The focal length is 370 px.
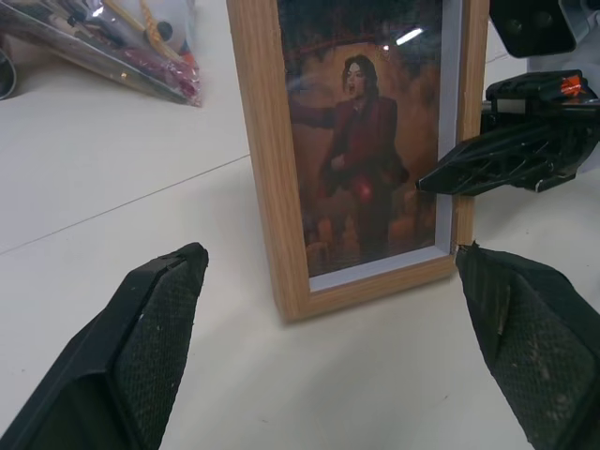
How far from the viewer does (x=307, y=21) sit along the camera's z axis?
152 mm

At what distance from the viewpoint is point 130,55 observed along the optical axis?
0.43 meters

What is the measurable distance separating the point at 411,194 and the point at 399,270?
0.04 metres

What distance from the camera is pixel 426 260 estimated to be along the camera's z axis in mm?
210

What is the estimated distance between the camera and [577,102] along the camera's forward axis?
0.583 feet

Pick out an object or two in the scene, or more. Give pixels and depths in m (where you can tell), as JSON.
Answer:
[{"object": "plastic bag", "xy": [104, 42], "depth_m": 0.415}, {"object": "table", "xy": [113, 177]}]

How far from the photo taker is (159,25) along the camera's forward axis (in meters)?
0.46

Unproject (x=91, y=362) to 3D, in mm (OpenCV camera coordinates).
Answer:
(-33, 21, 57)

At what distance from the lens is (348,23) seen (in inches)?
6.20

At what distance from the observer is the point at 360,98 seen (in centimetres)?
17.3

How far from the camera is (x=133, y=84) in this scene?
0.45 meters

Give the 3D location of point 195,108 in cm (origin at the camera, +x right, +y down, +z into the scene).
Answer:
(-12.5, -14.1, 44.0)

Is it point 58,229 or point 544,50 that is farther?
point 58,229

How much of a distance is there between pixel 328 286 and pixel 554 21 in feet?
0.54

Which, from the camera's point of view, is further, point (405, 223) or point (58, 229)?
point (58, 229)

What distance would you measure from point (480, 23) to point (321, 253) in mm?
131

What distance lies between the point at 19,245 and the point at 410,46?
0.29 meters
